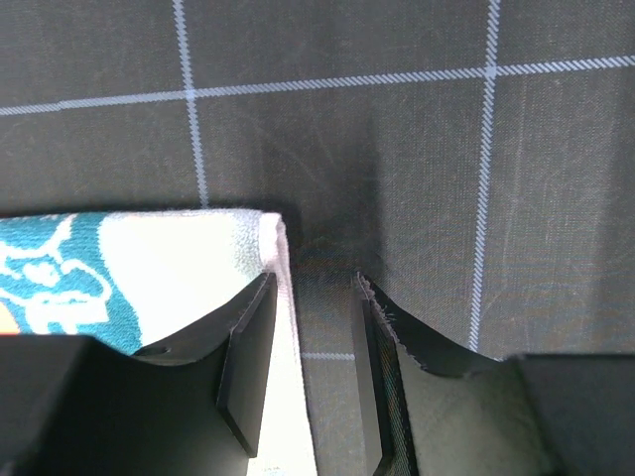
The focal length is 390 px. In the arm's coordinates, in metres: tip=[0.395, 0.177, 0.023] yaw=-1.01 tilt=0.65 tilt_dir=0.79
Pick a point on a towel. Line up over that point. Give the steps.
Towel: at (120, 278)
Spot straight below the gripper: (314, 279)
Error right in the image ≈ -0.082 m
Error up in the image ≈ -0.003 m
Image right, in the arm's axes = (cos(yaw), sin(yaw)) = (cos(-1.01), sin(-1.01)) = (0.532, -0.847)
Image up, in the arm's axes = (-sin(yaw), cos(yaw)) = (0.847, 0.532)
Move = error right · image right + error up · image up = -0.082 · (0.532, -0.847) + (-0.003) · (0.847, 0.532) = (-0.046, 0.068) m
Target = tip + move = (0.395, 0.177) + (-0.046, 0.068) = (0.349, 0.245) m
Length of the move = √((-0.046)² + 0.068²) = 0.082 m
Lined up before moving (within 0.02 m)? 0.082 ≥ 0.02, so no
